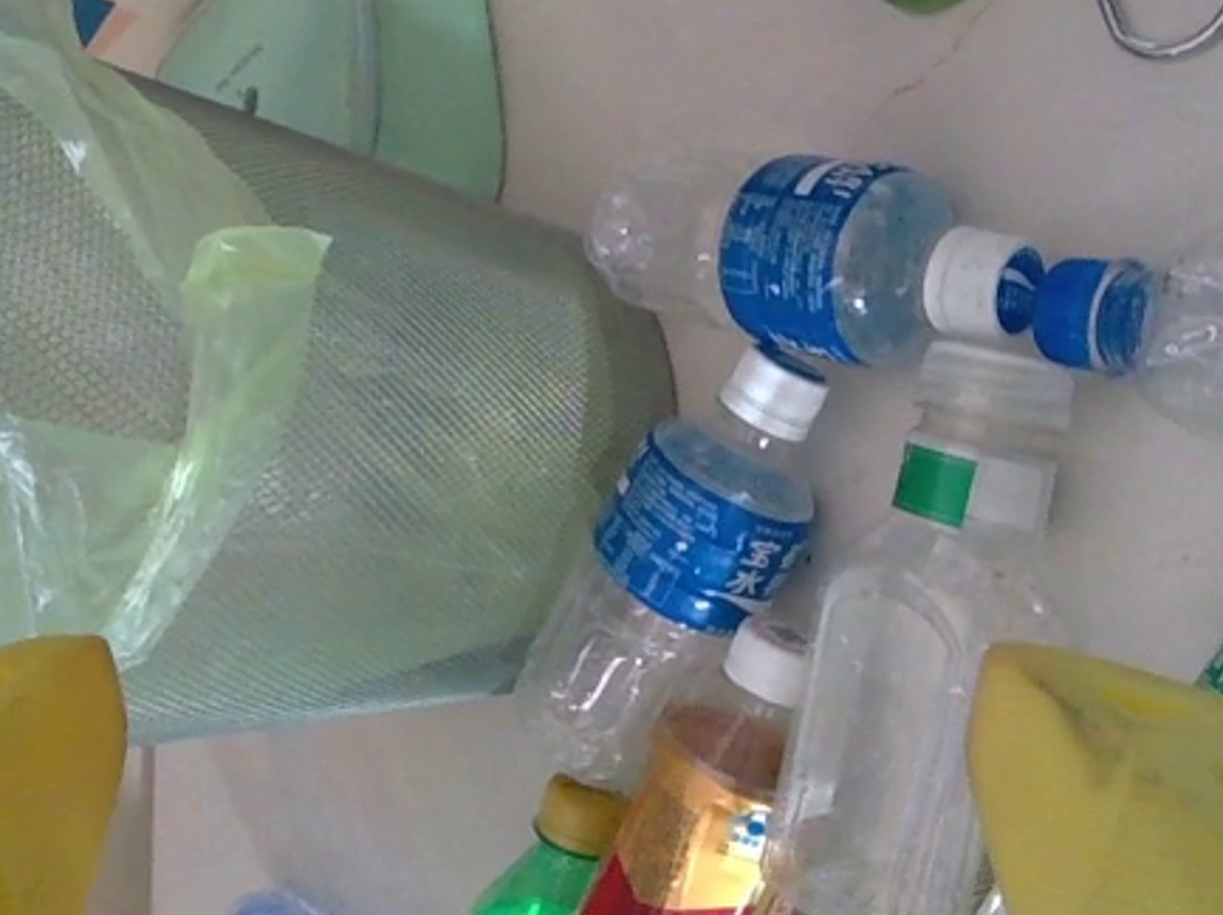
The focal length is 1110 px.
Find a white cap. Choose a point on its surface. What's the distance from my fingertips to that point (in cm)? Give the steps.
Where the fingertips would meet: at (547, 693), depth ≈ 9.4 cm
White cap: at (772, 393), depth ≈ 35.3 cm
Forward = object depth - fingertip depth = 35.3 - 9.4 = 25.9 cm
Right of the fingertips ≈ 7.5 cm
Down from the fingertips ≈ -0.3 cm
Distance = √(forward² + right² + down²) = √(25.9² + 7.5² + (-0.3)²) = 27.0 cm
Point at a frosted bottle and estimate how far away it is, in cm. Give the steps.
Pixel: (834, 261)
Edges: (791, 347), (838, 161)
Apparent size = √((838 - 791)² + (347 - 161)²) = 192 px
Physical size ≈ 5.9 cm
Distance from the camera = focal length × physical size / apparent size = 1110 × 5.9 / 192 = 34.1 cm
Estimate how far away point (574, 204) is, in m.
0.517
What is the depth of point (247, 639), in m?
0.330
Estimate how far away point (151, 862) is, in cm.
74.5
